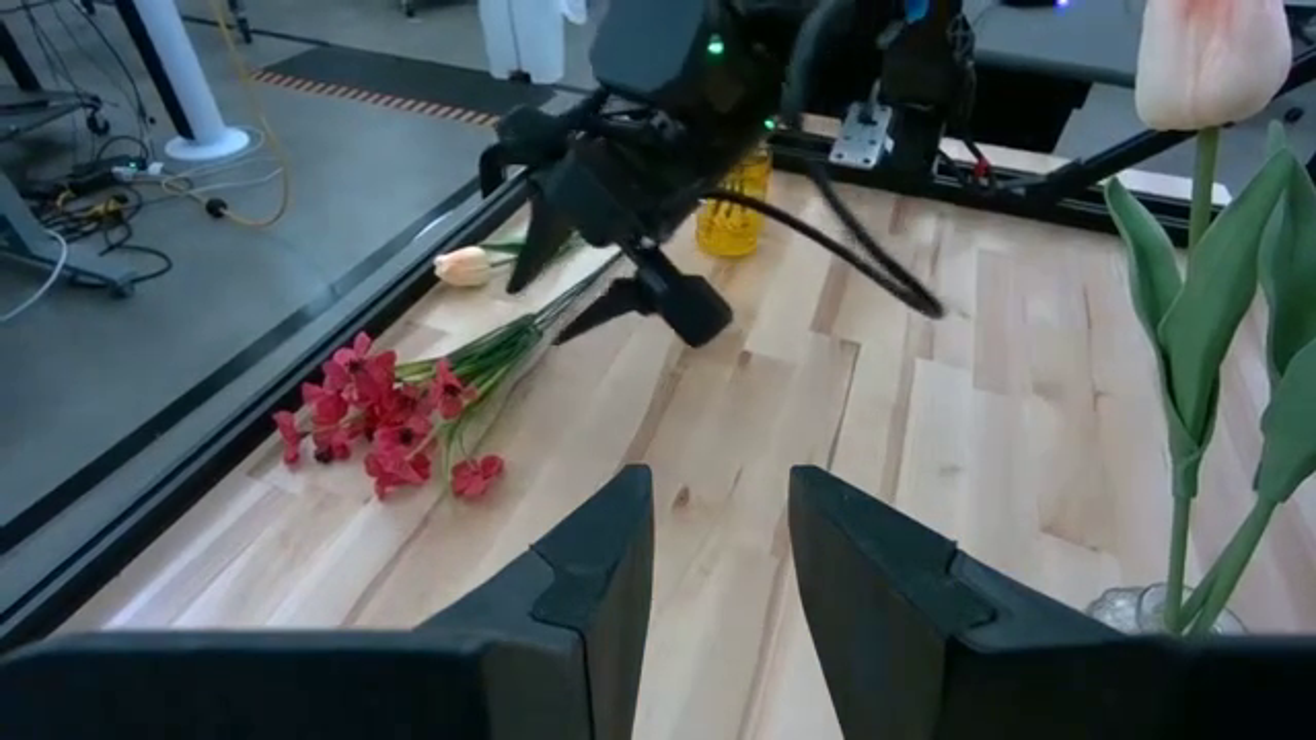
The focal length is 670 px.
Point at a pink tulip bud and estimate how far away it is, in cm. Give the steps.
Location: (463, 268)
Opposite edges: (436, 267), (490, 267)
Size in pixels = 490 - 436 = 54 px
Physical size: about 4.3 cm
Depth = focal length * physical size / size in pixels = 670 * 4.3 / 54 = 53.4 cm
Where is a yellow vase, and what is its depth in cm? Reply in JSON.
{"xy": [728, 233], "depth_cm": 61.0}
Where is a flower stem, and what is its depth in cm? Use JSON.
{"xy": [1208, 136], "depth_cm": 19.1}
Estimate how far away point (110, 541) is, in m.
0.366
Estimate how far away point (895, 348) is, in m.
0.533
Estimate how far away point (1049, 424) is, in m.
0.475
